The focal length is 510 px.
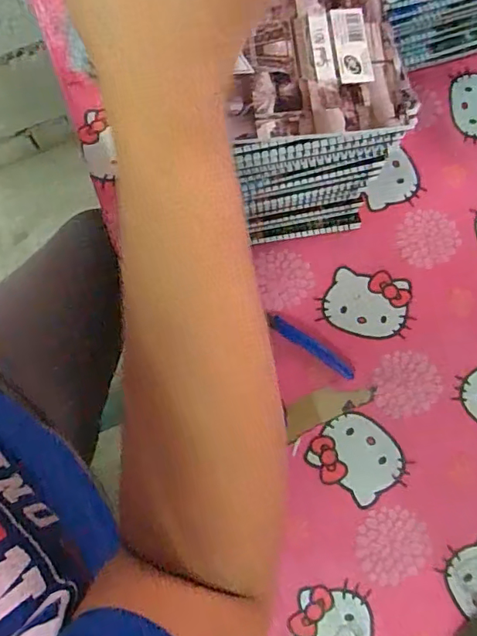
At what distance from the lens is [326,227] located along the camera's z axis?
0.515 m

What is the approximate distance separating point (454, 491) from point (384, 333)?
6.17 inches

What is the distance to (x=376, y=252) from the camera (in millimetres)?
516

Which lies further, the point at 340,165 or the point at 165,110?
the point at 340,165

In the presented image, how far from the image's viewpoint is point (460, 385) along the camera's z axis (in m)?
0.489

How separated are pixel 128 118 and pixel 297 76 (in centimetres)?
21.6

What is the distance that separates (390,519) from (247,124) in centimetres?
35.9

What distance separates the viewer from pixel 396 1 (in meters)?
0.461

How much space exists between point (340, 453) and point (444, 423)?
103 millimetres

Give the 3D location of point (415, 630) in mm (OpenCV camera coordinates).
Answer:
(153, 269, 440)

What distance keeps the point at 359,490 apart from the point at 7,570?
32.2cm

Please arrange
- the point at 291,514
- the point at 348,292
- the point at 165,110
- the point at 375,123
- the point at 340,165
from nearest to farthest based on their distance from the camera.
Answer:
the point at 165,110 → the point at 375,123 → the point at 340,165 → the point at 291,514 → the point at 348,292

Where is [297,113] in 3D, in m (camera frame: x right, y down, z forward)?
(0.041, -0.143, 0.353)

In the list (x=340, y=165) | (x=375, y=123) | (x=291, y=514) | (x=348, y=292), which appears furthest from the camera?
(x=348, y=292)

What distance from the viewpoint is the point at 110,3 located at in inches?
6.66

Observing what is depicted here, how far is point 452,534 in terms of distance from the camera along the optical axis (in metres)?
0.457

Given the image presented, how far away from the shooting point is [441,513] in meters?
0.461

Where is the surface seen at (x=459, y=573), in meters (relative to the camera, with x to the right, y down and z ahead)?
(0.194, 0.224, 0.447)

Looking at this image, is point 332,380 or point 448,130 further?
point 448,130

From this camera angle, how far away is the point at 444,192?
531 mm

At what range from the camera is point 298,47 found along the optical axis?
0.370 m

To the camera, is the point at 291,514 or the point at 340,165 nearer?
the point at 340,165

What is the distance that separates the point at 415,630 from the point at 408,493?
0.367 feet
